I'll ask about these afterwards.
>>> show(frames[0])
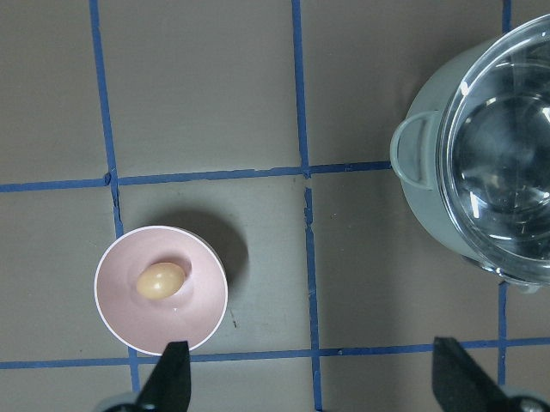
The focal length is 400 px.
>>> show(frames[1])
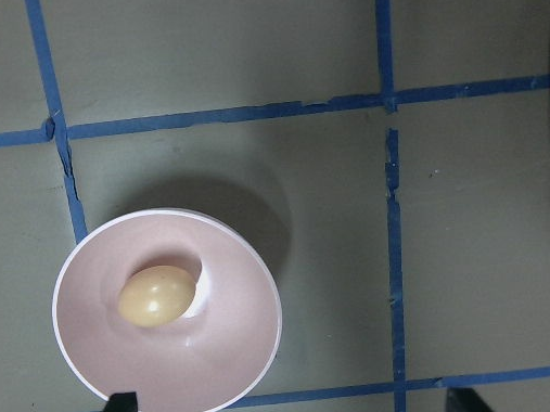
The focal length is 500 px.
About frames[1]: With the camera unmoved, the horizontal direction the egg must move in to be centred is right.
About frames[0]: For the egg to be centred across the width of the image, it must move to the right.
